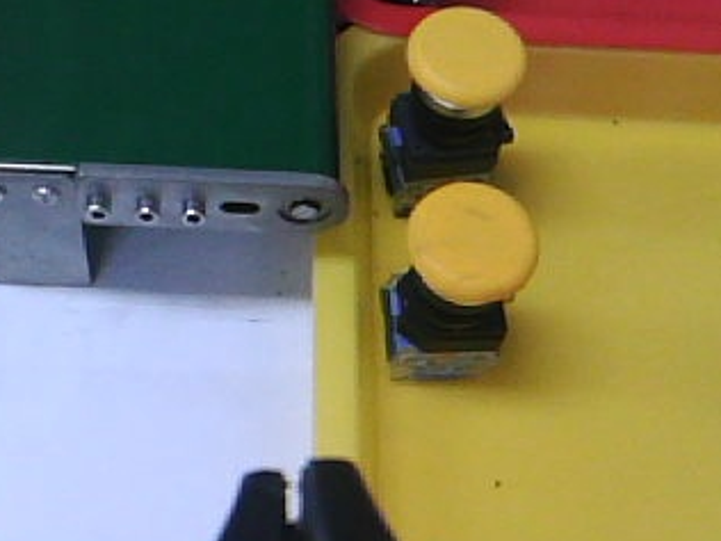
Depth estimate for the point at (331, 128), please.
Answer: ~0.343 m
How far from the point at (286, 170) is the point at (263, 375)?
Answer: ~0.079 m
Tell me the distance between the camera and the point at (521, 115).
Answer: ~0.439 m
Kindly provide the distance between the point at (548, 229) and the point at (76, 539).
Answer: ~0.197 m
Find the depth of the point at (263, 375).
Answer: ~0.374 m
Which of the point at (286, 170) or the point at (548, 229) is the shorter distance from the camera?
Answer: The point at (286, 170)
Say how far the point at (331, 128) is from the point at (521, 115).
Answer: ~0.120 m
